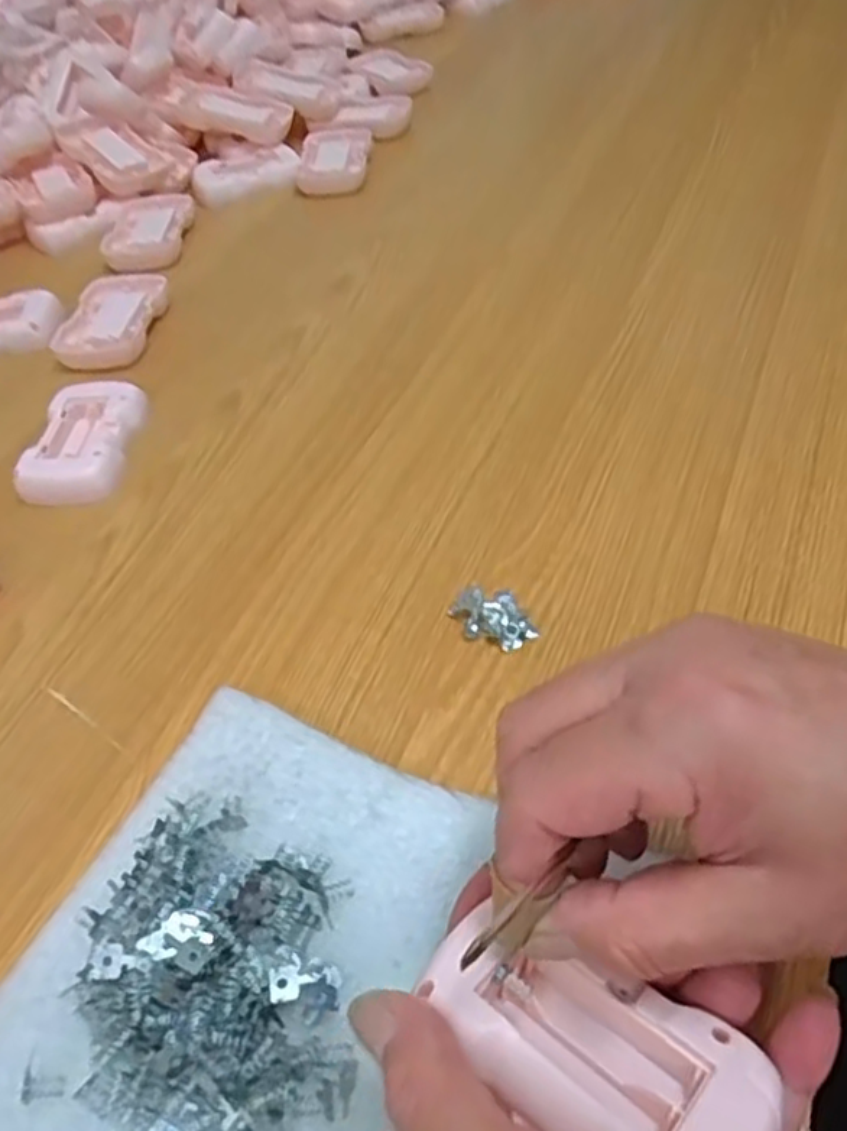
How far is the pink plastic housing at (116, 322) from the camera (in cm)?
56.7
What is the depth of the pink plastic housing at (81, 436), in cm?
48.0
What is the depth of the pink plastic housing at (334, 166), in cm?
70.5
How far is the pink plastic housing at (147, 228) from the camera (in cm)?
65.1
